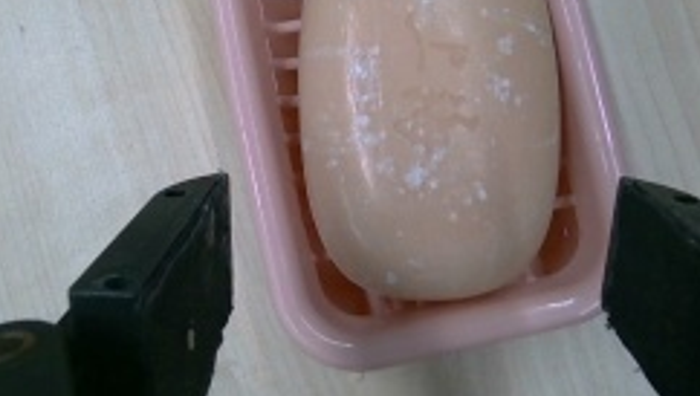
Of the soap @ 429,96 and the surface at 44,140, which has the smaller depth? Answer: the soap @ 429,96
Of the surface at 565,226 and the surface at 65,27, which has the smaller depth? Answer: the surface at 565,226
how far between the surface at 565,270 and the soap @ 429,96
Answer in centimeters. Answer: ~5.4 cm
Give me the direct distance from the surface at 44,140 to the surface at 565,226. Answer in centimeters. Answer: ~14.2 cm
